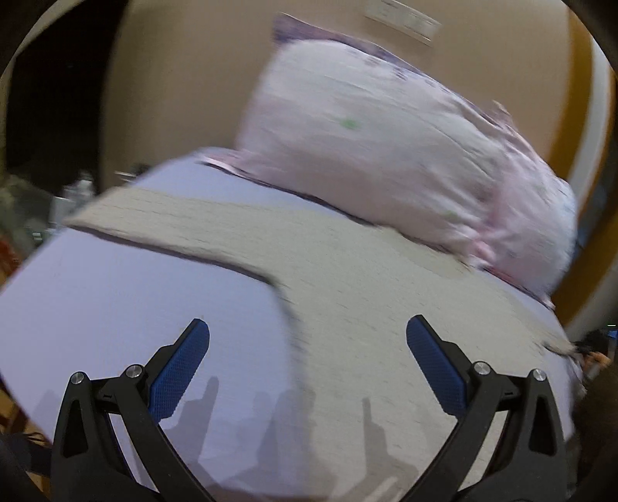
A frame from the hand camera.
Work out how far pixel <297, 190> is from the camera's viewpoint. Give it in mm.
approximately 377 mm
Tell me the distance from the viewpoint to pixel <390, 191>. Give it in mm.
approximately 353 mm
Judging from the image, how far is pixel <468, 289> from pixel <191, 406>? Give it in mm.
approximately 421 mm
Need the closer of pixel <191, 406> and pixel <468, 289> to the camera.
pixel <191, 406>
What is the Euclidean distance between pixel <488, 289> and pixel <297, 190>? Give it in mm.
approximately 419 mm
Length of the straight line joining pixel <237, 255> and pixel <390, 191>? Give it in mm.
approximately 256 mm
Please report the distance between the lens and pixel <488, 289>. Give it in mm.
approximately 374 mm
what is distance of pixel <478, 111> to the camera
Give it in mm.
approximately 323 mm
